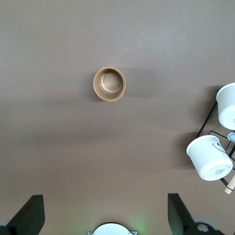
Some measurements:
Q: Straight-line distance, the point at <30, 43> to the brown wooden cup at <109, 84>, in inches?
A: Going straight from the point at <30, 43> to the brown wooden cup at <109, 84> covers 10.0 inches.
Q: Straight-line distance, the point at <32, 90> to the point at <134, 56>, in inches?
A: Going straight from the point at <32, 90> to the point at <134, 56> covers 12.7 inches.
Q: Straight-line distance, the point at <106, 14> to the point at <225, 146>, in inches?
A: Going straight from the point at <106, 14> to the point at <225, 146> covers 20.9 inches.
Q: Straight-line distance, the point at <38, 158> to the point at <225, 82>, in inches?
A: Going straight from the point at <38, 158> to the point at <225, 82> covers 24.9 inches.
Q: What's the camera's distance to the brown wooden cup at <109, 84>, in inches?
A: From the lens, the brown wooden cup at <109, 84> is about 24.1 inches away.
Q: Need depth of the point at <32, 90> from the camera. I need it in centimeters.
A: The camera sees the point at <32, 90> at a depth of 64.0 centimeters.
